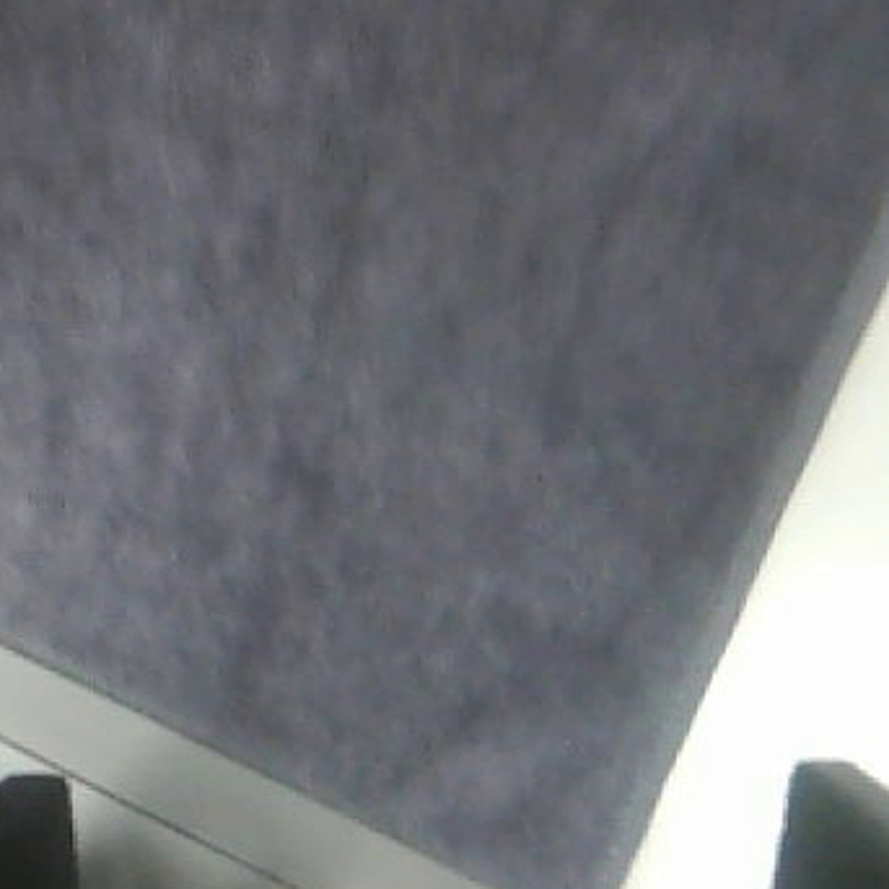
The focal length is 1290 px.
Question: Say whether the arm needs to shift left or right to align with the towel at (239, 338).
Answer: left

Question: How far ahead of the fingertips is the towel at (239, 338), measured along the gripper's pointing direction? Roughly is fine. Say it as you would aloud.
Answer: six inches

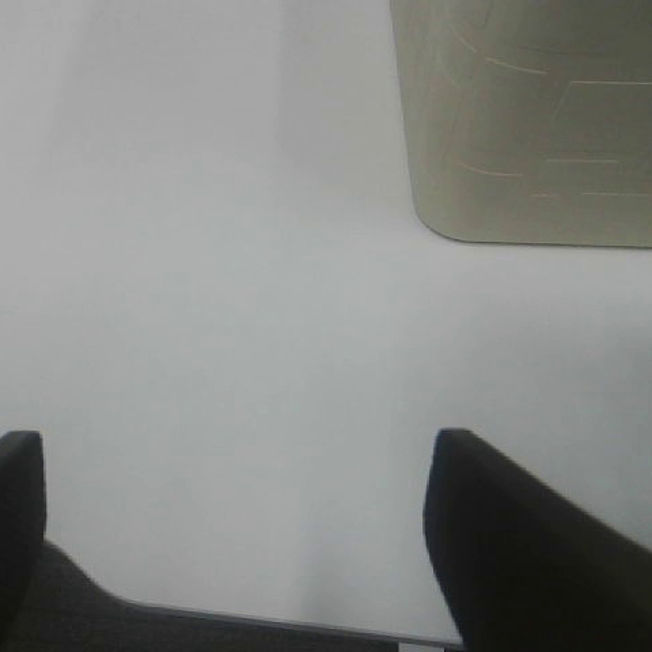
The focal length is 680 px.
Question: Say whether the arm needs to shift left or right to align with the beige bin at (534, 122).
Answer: right

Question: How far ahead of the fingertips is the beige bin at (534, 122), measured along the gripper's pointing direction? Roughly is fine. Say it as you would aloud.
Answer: nine inches

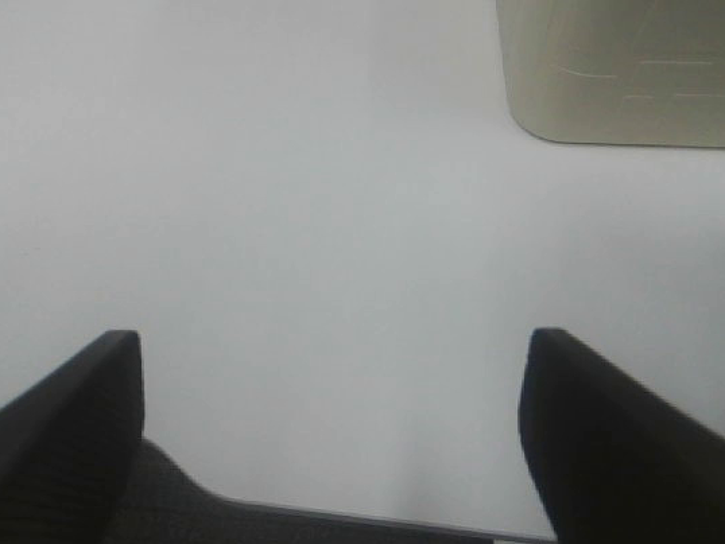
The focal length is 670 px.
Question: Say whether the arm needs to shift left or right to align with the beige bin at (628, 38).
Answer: right

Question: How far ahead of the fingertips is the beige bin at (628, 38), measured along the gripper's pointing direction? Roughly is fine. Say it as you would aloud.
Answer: nine inches

